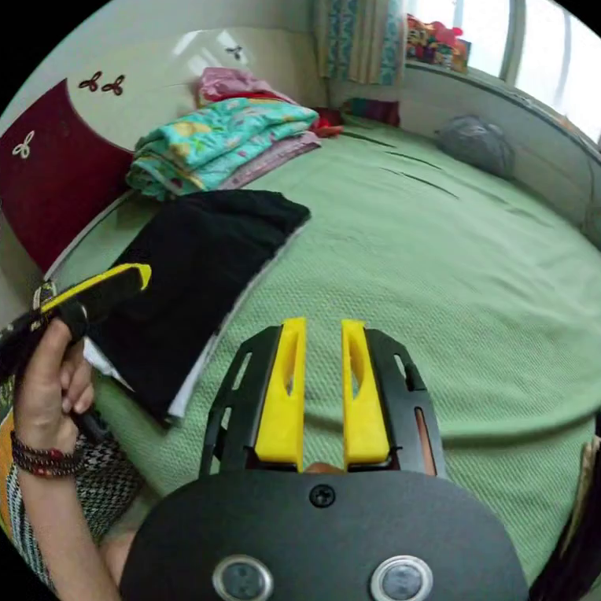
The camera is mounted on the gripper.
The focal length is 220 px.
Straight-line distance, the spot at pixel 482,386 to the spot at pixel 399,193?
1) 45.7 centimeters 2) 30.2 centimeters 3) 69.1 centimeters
1)
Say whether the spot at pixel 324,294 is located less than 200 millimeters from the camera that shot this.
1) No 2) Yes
1)
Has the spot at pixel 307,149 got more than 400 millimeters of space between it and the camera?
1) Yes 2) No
1)
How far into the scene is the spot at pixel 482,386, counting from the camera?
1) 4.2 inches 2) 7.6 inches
2)
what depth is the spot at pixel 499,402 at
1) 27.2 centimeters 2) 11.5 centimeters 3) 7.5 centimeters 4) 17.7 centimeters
4)
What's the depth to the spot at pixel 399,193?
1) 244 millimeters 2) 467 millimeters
2)
